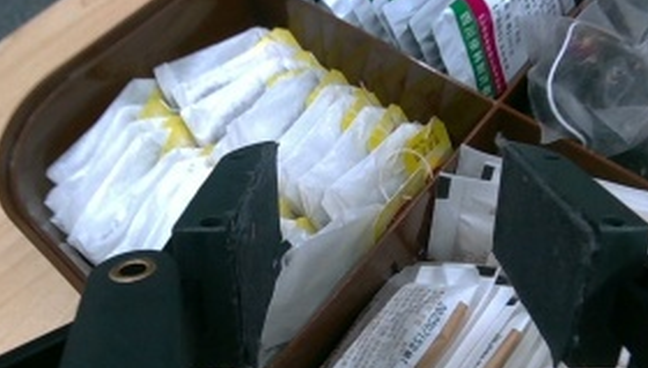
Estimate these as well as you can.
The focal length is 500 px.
Operator: Looking at this photo, what's the depth of the glossy brown plastic tray @ (40, 137)?
Robot: 0.181 meters
Operator: Tell me the distance between the camera and the surface at (295, 100).
Robot: 0.197 meters
Operator: From the camera, how far is the surface at (420, 56)?
Robot: 0.178 meters
Operator: The glossy brown plastic tray @ (40, 137) to the surface at (200, 119), how far?
Robot: 0.055 meters
